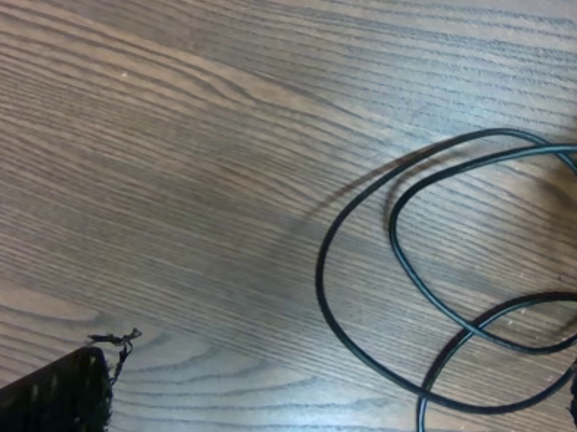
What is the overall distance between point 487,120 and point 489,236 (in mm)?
69

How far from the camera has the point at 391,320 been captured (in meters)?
0.289

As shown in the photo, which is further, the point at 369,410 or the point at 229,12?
the point at 369,410

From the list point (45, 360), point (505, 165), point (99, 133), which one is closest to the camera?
point (505, 165)

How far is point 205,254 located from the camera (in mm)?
294

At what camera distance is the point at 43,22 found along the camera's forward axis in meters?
0.285

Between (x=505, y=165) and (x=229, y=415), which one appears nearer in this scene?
(x=505, y=165)

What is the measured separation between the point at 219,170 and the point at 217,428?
16.1 centimetres

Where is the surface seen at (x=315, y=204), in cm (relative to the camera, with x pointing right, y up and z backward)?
(1.6, 0.7, -28.3)

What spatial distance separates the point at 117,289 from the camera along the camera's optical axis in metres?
0.302

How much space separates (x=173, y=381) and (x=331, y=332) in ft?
0.335

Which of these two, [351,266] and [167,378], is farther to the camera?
[167,378]

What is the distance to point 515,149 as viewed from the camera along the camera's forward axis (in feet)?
0.874

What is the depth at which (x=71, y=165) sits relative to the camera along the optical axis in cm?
29.5

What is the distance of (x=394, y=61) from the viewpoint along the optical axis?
268 millimetres

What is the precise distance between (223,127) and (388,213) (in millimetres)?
108

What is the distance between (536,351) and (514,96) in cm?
15.7

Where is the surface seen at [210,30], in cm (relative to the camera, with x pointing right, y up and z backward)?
(-4.3, 10.5, -27.6)

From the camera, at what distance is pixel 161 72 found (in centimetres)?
28.2

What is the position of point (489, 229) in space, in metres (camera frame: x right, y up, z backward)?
(0.120, -0.008, -0.275)

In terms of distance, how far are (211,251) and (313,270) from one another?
61 mm

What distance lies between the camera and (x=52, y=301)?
12.10 inches

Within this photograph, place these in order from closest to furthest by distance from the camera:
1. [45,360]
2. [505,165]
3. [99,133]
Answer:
[505,165] → [99,133] → [45,360]
